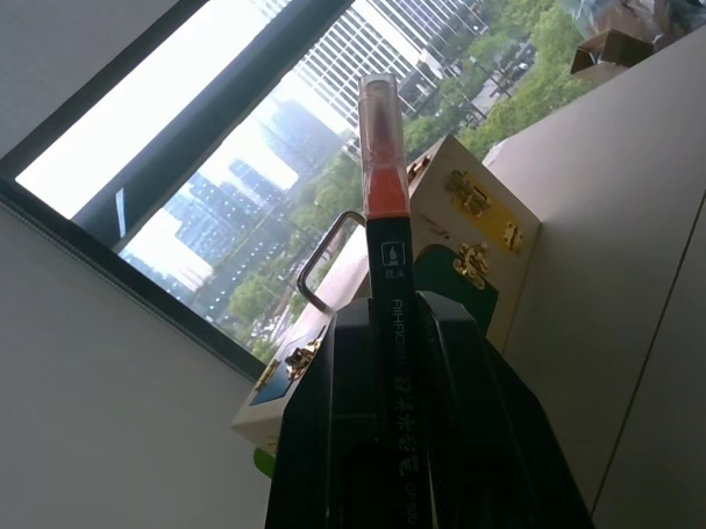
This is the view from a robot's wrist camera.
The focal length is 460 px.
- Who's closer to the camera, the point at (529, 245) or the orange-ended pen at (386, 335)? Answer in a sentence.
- Between the orange-ended pen at (386, 335) and the point at (529, 245), the nearer to the camera turns out to be the orange-ended pen at (386, 335).
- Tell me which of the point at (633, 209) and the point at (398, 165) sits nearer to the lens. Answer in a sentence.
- In the depth comparison of the point at (633, 209) and the point at (398, 165), the closer one is the point at (398, 165).
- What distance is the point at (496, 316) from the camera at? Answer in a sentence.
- Looking through the camera, the point at (496, 316) is about 14 inches away.
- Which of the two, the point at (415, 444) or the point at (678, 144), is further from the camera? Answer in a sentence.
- When the point at (415, 444) and the point at (678, 144) are compared by camera distance, the farther is the point at (678, 144).
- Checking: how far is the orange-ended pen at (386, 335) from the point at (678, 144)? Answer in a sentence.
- The orange-ended pen at (386, 335) and the point at (678, 144) are 14 inches apart.
